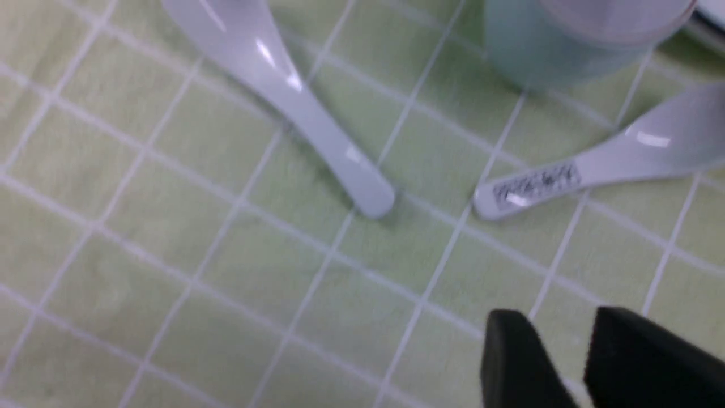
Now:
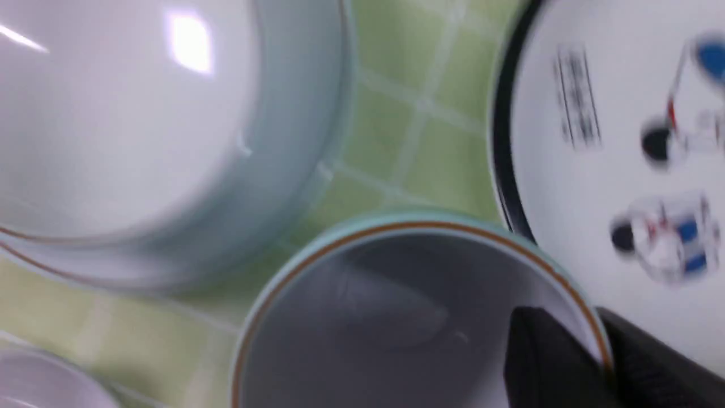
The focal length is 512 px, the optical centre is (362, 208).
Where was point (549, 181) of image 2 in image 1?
out of view
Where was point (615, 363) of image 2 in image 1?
on the gripper
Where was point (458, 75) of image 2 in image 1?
out of view
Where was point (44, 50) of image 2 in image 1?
out of view
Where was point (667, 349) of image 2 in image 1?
on the gripper
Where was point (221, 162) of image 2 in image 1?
out of view
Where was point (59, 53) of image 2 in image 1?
out of view
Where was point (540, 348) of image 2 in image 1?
on the gripper
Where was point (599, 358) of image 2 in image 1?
on the gripper
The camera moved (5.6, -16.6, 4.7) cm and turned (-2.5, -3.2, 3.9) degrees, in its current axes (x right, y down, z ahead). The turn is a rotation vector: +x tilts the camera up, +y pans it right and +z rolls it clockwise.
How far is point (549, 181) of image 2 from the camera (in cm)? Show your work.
In image 1: out of view, so can't triangulate
Depth ≈ 21.0 cm
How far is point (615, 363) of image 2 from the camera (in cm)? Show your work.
In image 1: it moves with the camera, so can't triangulate
Depth ≈ 10.4 cm
